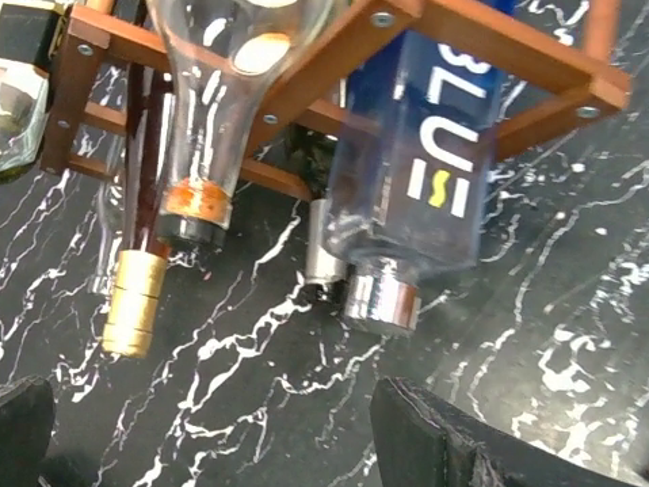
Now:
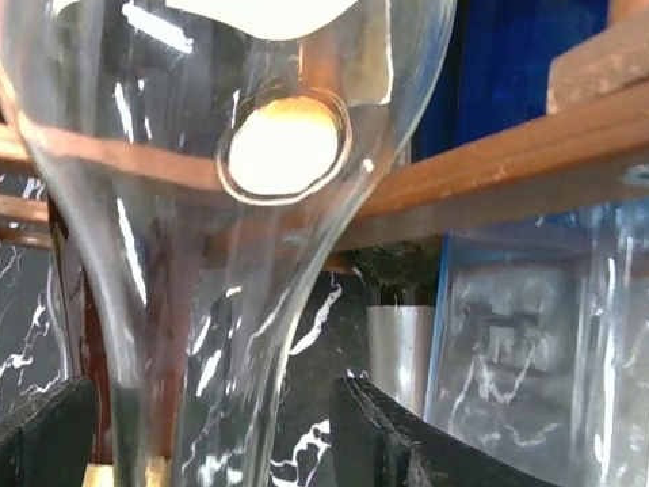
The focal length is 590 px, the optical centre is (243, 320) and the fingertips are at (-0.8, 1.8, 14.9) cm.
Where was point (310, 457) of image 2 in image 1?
[266, 332]
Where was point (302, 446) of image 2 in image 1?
[261, 324]
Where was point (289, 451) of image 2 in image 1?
[251, 328]
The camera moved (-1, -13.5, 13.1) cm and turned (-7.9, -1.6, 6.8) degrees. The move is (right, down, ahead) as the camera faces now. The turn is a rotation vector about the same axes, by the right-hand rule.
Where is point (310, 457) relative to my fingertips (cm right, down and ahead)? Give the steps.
Same point in image 1: (266, 332)
Lens distortion: small
Without the rotation = (266, 332) rotated by (7.9, 1.6, -6.8) degrees = (279, 247)
Shift in y = 247 - 457 = -210 px
Pixels from centre = 247 - 320 = -73 px
Depth = (focal length * move down - pixels from centre * move ahead) / shift = (590 * (-13.5) - (-73) * 13.1) / (-210) = (-7965 - (-956.3)) / (-210) = -7008.7 / (-210) = 33.4 cm
Right of the camera = (x - centre x) * depth / focal length = (310 - 243) * 33.4 / 590 = 3.8 cm
Down from the camera = (y - centre y) * depth / focal length = (457 - 320) * 33.4 / 590 = 7.8 cm
From the fingertips = (right, down, depth) - fingertips = (3.8, 7.8, 33.4) - (-0.8, 1.8, 14.9) = (4.6, 6.0, 18.5) cm
Between the fingers? no
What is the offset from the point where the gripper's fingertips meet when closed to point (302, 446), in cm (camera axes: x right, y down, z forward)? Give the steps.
Same point in image 1: (261, 324)
Lens distortion: small
Without the rotation = (261, 324) rotated by (7.9, 1.6, -6.8) degrees = (273, 239)
Shift in y = 239 - 446 = -207 px
Pixels from centre = 239 - 320 = -81 px
Depth = (focal length * move down - pixels from centre * move ahead) / shift = (590 * (-13.5) - (-81) * 13.1) / (-207) = (-7965 - (-1061.1)) / (-207) = -6903.9 / (-207) = 33.4 cm
Right of the camera = (x - centre x) * depth / focal length = (302 - 243) * 33.4 / 590 = 3.3 cm
Down from the camera = (y - centre y) * depth / focal length = (446 - 320) * 33.4 / 590 = 7.1 cm
From the fingertips = (right, down, depth) - fingertips = (3.3, 7.1, 33.4) - (-0.8, 1.8, 14.9) = (4.1, 5.3, 18.5) cm
Between the fingers? no
